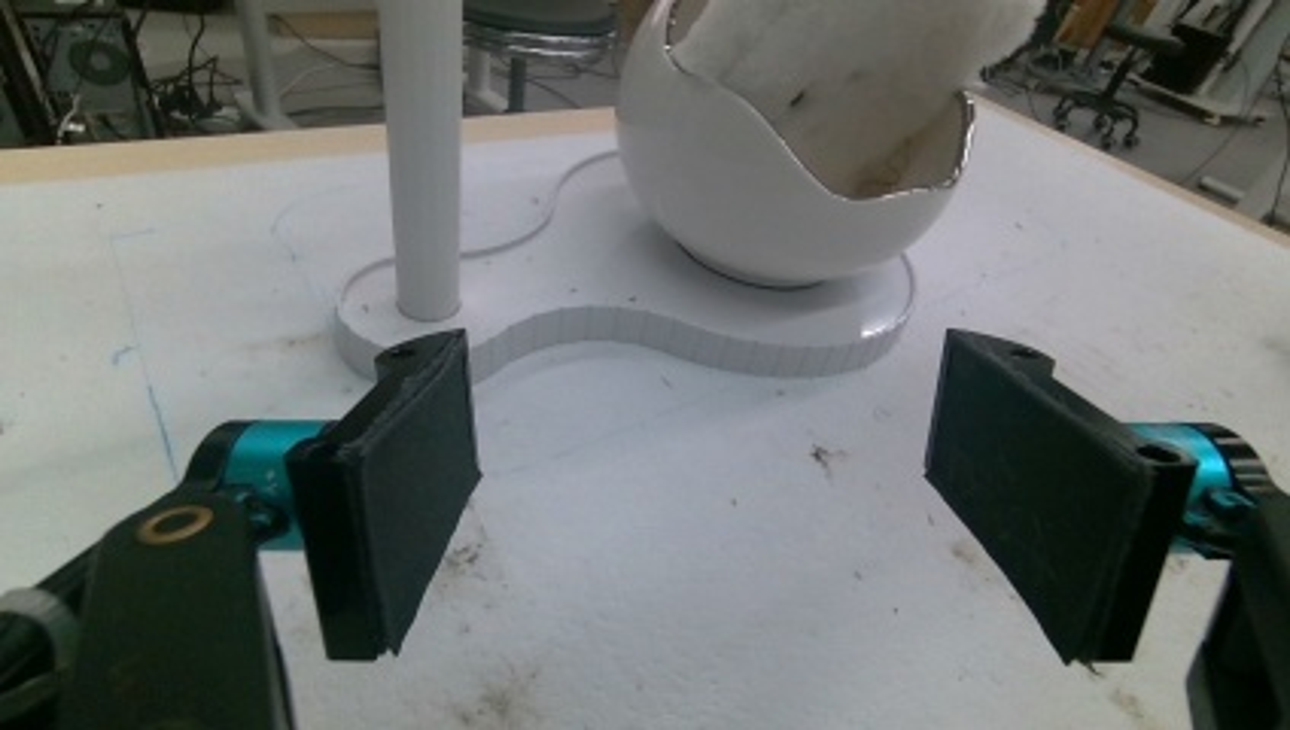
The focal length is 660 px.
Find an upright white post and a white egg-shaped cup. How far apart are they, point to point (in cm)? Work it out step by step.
Upright white post: pixel (424, 150), depth ≈ 18.2 cm
White egg-shaped cup: pixel (783, 184), depth ≈ 21.2 cm
Offset in the image plane ≈ 10.5 cm
Depth offset = 21.2 − 18.2 = 3.0 cm
Straight-line distance = √(offset in the image plane² + depth offset²) = √(10.5² + 3.0²) = 10.9 cm
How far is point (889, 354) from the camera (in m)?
0.276
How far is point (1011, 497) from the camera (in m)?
0.088
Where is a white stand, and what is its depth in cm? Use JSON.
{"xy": [640, 326], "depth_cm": 24.6}
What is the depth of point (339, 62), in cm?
208.8
